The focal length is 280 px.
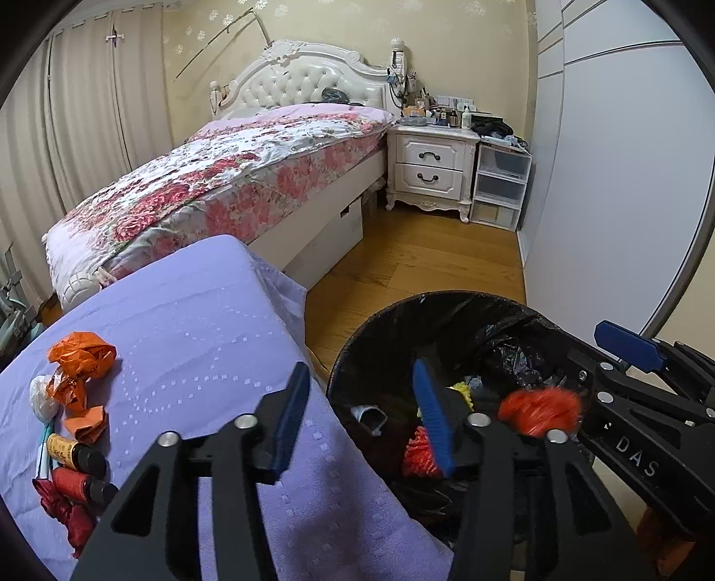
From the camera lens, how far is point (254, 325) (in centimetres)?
18.5

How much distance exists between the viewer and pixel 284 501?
99 mm

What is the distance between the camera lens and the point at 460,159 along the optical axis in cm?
132.0

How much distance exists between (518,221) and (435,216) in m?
0.55

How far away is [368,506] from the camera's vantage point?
99 mm

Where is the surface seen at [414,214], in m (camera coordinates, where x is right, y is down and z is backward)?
(0.337, -0.539, -1.645)

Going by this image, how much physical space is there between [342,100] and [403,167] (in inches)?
26.87

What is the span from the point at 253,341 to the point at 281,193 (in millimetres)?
713

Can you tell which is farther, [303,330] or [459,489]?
[303,330]

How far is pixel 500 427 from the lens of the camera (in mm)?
70

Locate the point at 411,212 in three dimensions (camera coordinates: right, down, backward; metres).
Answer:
(0.324, -0.567, -1.678)

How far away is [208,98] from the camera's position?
189.7 centimetres

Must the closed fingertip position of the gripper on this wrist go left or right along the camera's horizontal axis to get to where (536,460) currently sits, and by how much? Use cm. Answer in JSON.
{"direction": "right", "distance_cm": 5.0}

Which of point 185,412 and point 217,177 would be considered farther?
point 217,177

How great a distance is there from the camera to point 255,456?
6.2 centimetres

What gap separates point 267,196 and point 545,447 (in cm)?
80.7

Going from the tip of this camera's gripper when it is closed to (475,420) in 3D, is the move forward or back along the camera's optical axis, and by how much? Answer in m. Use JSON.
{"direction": "back", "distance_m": 0.057}

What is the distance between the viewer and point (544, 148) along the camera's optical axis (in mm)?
967

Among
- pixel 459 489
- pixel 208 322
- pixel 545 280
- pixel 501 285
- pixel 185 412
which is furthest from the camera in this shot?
pixel 501 285

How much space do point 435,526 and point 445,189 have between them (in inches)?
63.47

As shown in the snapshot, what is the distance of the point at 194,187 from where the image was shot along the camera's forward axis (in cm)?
52.1

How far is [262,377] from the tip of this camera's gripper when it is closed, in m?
0.06

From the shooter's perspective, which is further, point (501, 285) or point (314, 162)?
point (501, 285)

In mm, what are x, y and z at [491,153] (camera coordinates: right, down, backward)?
(740, -837, -1271)

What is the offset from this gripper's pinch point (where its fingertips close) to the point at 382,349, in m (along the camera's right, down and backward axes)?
(0.022, 0.017, -0.156)

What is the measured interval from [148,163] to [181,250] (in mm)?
1789

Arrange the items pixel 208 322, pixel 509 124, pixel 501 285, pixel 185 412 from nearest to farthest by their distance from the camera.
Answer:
1. pixel 185 412
2. pixel 208 322
3. pixel 501 285
4. pixel 509 124
